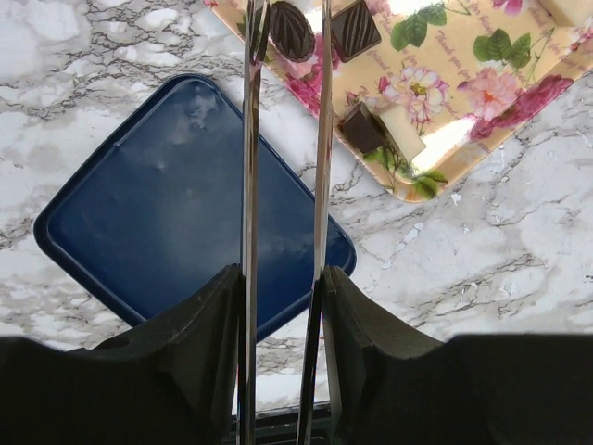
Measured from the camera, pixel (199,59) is 23.2 centimetres away.
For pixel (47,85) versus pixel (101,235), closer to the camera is pixel (47,85).
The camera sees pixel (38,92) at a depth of 24.3 centimetres.
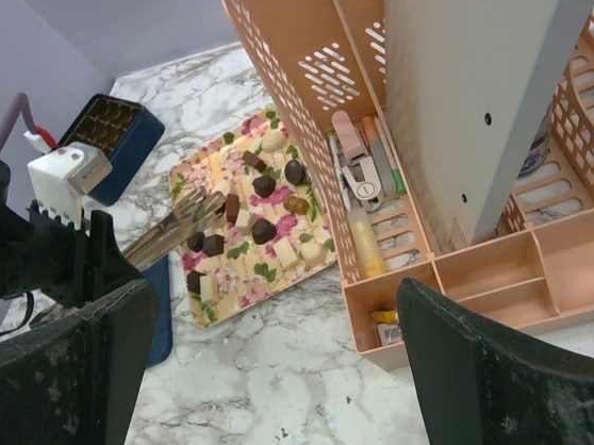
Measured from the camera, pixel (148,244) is 49.9 centimetres away.
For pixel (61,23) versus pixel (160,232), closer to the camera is pixel (160,232).
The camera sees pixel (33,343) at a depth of 8.7 centimetres.
